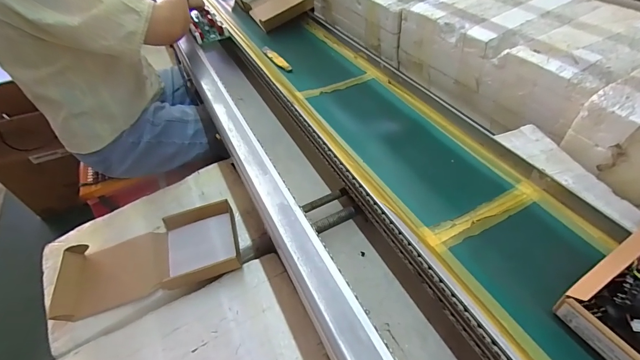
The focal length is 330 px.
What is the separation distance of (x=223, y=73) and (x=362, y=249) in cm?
76.5

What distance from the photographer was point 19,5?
0.64 metres

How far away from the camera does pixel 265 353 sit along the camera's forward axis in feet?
1.82

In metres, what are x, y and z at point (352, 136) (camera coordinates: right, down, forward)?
(0.055, -0.074, 0.559)

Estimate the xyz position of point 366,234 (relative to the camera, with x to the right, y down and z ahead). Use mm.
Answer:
(78, 92, 551)

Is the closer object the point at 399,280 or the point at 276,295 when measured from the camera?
the point at 399,280

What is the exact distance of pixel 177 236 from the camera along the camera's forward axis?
27.61 inches

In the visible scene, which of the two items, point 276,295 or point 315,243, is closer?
point 315,243

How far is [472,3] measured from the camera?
737mm

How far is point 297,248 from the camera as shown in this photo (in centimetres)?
40.6

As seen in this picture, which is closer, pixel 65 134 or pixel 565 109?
pixel 565 109

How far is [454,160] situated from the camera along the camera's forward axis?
49.9cm

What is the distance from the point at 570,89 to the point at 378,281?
429mm

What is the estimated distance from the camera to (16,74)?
763mm

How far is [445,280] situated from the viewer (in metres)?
0.37

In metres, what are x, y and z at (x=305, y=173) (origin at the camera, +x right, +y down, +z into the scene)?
(-0.029, -0.014, 0.678)

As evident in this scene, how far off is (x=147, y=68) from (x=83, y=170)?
376 millimetres

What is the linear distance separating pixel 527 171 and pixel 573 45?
298 mm

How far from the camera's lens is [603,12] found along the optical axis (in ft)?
2.08

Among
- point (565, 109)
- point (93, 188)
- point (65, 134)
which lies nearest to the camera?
point (565, 109)

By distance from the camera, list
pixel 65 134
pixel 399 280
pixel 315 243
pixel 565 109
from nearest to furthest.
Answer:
pixel 315 243, pixel 399 280, pixel 565 109, pixel 65 134

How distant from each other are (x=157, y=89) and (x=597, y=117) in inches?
40.53

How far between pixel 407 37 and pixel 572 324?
27.72 inches
